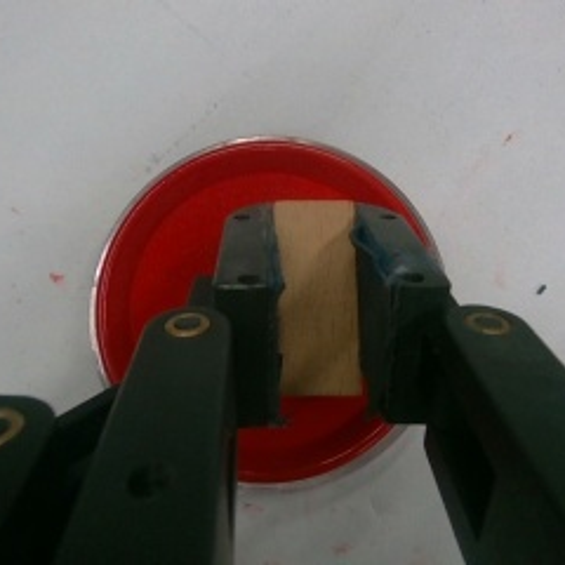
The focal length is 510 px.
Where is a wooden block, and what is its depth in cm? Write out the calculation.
Location: (316, 302)
Edge pixels: (313, 201), (321, 394)
Size in the image = sqrt((321 - 313)^2 + (394 - 201)^2) = 193 px
Physical size ≈ 3.8 cm
Depth = focal length * physical size / size in the image = 510 * 3.8 / 193 = 10.0 cm
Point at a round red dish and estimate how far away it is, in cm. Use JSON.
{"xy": [253, 170], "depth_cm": 12.1}
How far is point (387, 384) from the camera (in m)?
0.09
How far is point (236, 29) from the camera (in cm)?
14.2
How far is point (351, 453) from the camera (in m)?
0.11
